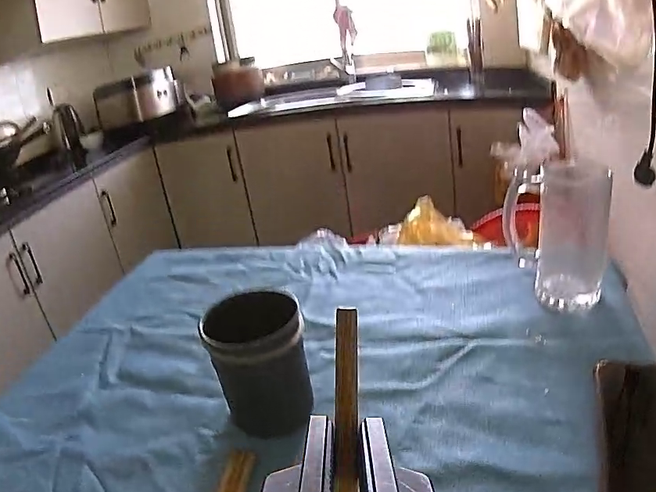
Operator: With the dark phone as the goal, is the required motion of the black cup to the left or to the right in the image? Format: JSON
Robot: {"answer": "right"}
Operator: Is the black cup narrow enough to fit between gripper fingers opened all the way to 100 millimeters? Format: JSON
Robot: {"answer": true}
